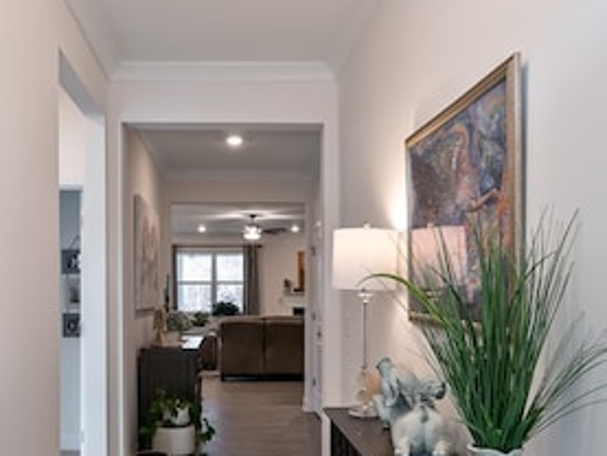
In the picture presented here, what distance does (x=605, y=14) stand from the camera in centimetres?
140

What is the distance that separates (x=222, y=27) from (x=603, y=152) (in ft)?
8.69

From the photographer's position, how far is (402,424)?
1966 millimetres

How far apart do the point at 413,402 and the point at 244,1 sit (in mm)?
2140

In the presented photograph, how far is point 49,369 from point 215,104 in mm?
2132

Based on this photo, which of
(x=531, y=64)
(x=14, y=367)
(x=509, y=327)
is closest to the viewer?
(x=509, y=327)

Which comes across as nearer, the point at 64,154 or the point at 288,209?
the point at 64,154

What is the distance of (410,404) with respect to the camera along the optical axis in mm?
2142

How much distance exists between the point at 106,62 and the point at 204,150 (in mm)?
2443

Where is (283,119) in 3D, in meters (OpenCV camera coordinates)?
(-0.14, -0.66, 4.34)

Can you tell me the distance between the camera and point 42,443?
8.22ft

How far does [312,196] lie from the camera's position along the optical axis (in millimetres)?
7922

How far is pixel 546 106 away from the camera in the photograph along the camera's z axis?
1621mm

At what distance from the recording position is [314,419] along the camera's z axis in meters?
7.02

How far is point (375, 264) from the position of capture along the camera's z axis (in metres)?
2.78

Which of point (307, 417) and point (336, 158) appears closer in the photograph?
point (336, 158)

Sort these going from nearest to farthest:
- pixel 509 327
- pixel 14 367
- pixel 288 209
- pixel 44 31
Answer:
pixel 509 327
pixel 14 367
pixel 44 31
pixel 288 209

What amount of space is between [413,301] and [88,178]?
233 centimetres

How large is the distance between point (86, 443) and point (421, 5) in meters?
3.00

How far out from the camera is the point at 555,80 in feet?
5.19

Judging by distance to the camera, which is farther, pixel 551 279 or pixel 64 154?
pixel 64 154

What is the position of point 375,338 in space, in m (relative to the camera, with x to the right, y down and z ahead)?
(0.33, 0.53, 3.22)

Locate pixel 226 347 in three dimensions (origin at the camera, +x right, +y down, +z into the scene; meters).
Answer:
(-1.18, 1.81, 10.06)
